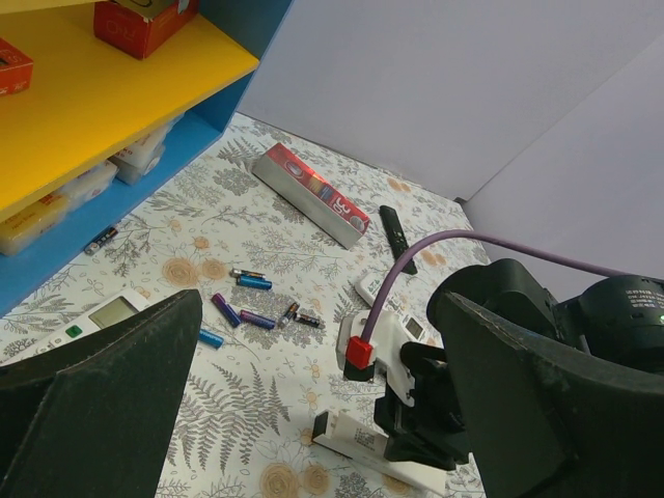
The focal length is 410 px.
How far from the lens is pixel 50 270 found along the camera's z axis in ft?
1.18

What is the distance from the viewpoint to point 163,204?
494 millimetres

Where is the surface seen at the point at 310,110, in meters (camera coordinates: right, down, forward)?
(-0.025, -0.272, 0.777)

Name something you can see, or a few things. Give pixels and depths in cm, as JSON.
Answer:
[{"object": "wider white remote", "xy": [104, 311], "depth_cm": 35.6}]

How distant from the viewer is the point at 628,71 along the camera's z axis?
83.2cm

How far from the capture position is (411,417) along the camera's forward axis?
32.1 centimetres

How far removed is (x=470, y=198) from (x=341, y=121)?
47.4 centimetres

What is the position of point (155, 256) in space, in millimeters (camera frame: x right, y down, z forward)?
(-184, 4, 442)

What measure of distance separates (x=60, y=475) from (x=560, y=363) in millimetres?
98

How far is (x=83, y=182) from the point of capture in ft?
1.28

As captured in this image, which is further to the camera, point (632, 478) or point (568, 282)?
point (568, 282)

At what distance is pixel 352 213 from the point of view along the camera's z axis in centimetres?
65.4

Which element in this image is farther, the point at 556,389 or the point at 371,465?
the point at 371,465

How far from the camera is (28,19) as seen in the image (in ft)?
1.12

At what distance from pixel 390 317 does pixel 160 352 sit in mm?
241

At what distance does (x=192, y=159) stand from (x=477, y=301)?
0.44 meters

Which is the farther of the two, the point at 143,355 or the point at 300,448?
the point at 300,448

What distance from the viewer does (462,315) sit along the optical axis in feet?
0.41
